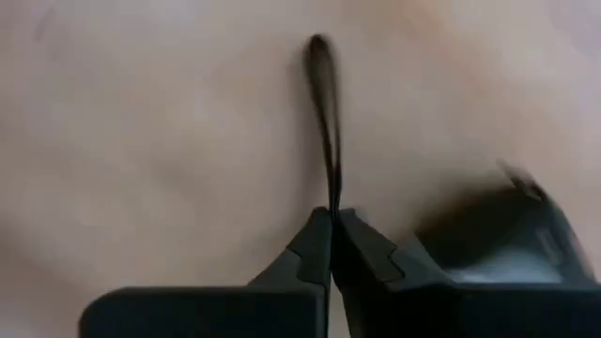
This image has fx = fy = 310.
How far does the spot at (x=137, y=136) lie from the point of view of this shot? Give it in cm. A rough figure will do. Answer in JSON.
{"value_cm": 11}
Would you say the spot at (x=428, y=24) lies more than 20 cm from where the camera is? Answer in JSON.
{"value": false}
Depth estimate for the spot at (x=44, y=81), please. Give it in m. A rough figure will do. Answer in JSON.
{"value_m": 0.10}
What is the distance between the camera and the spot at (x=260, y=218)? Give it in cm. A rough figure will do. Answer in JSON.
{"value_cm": 11}
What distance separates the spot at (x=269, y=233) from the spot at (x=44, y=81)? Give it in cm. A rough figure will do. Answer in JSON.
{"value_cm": 9}
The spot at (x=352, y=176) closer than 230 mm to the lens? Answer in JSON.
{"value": true}
